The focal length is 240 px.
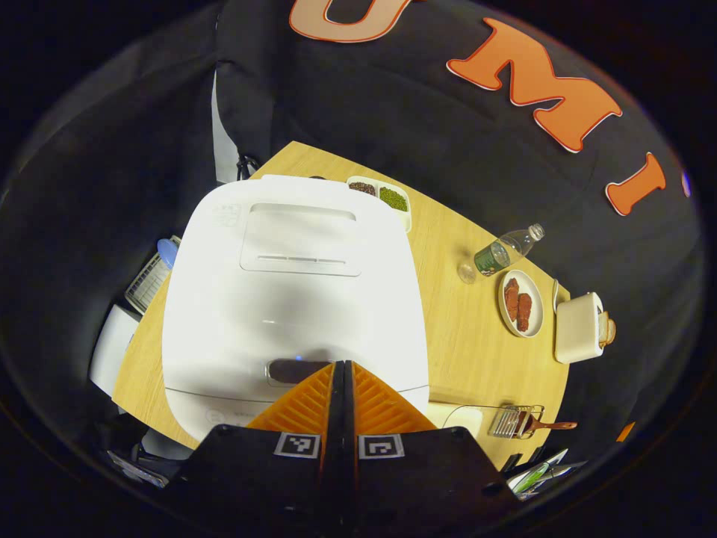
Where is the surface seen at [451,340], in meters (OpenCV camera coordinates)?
(0.184, 0.157, 0.423)

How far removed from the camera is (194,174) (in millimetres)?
724

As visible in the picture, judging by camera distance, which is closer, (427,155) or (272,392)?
(272,392)

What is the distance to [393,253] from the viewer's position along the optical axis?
0.783 ft

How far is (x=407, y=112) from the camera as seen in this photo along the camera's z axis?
1.430 feet

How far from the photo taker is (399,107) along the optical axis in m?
0.430

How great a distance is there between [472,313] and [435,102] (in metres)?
0.534

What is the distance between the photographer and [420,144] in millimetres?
500

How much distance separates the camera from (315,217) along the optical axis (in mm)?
236

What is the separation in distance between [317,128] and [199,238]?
588 millimetres

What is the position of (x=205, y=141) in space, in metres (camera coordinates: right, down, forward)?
(-0.577, -0.567, 0.655)

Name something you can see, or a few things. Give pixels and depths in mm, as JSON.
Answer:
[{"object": "worktop", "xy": [463, 336], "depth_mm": 437}, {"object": "dark button", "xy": [296, 369], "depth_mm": 160}, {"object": "white rice cooker", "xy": [296, 291], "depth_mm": 191}]

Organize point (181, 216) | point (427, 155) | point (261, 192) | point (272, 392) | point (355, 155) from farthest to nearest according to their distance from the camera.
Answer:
point (181, 216) > point (355, 155) > point (427, 155) > point (261, 192) > point (272, 392)

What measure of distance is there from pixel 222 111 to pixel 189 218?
0.574 m

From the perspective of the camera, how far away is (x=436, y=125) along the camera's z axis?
1.426ft

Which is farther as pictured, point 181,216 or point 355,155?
point 181,216

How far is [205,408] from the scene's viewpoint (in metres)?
0.120

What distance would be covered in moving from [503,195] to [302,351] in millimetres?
598
